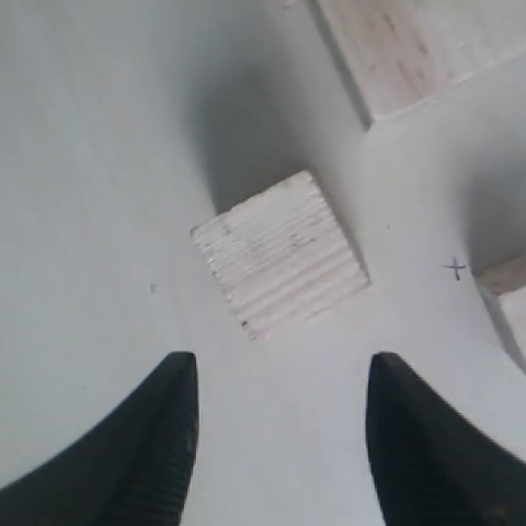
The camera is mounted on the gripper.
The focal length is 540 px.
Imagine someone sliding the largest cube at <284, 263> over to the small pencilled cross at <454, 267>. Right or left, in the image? right
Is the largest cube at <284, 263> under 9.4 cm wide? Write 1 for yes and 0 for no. 1
